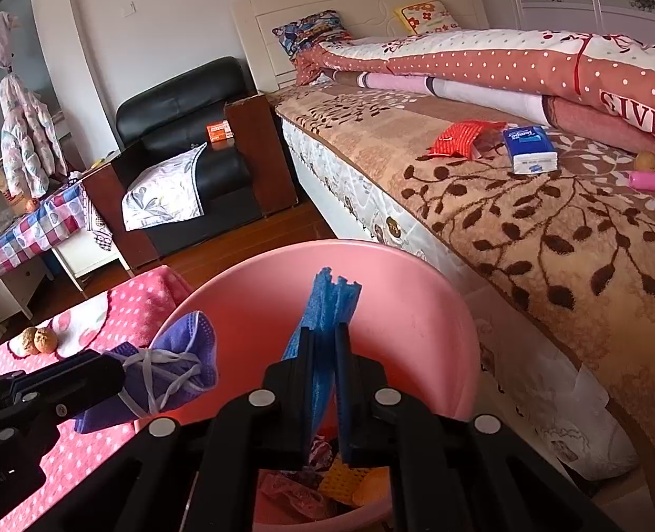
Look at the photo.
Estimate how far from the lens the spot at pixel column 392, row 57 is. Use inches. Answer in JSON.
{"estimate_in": 28.5}
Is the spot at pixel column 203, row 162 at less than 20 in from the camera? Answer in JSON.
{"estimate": false}
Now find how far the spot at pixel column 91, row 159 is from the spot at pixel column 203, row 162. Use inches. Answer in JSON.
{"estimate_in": 41.0}
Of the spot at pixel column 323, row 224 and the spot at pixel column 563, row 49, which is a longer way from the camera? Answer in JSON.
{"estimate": "spot at pixel column 323, row 224"}
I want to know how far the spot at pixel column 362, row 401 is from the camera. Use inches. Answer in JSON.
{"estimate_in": 3.2}
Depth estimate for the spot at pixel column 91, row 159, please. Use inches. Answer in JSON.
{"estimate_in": 62.7}
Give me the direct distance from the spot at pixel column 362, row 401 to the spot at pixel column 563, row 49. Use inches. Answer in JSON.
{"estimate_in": 18.5}
